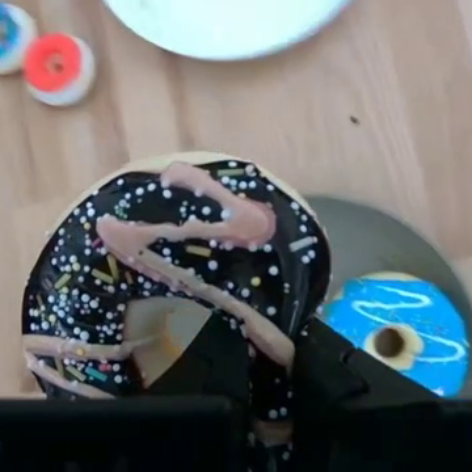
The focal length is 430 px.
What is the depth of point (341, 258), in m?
0.267
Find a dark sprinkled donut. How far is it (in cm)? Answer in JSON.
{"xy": [194, 230], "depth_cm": 8.5}
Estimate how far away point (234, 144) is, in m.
0.284
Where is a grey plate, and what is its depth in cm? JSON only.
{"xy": [375, 244], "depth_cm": 26.6}
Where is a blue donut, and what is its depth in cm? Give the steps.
Position in the image: (387, 299)
Opposite edges: (345, 285), (468, 360)
Span in pixels = √((468 − 345)² + (360 − 285)²) = 144 px
Real span ≈ 7.7 cm
Depth = focal length × real span / span in pixels = 430 × 7.7 / 144 = 23.0 cm
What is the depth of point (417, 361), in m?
0.232
